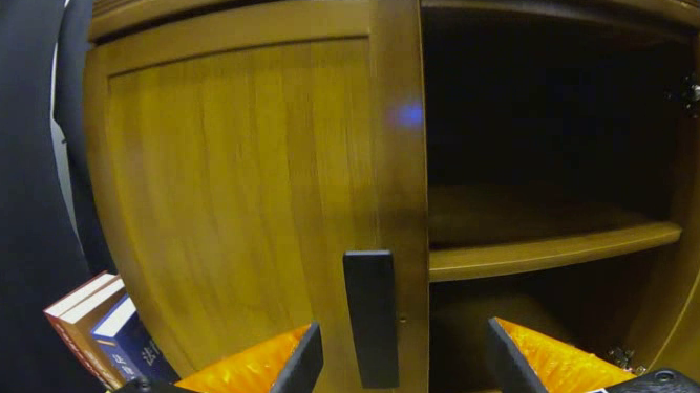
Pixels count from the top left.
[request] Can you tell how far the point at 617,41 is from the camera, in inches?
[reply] 8.0 inches.
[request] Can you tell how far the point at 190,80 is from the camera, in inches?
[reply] 7.7 inches.
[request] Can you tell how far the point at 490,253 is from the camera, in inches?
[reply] 9.3 inches.
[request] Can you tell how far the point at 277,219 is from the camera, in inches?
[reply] 9.0 inches.
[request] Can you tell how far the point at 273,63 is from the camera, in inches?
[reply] 7.6 inches.
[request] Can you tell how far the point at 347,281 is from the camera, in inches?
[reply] 8.5 inches.
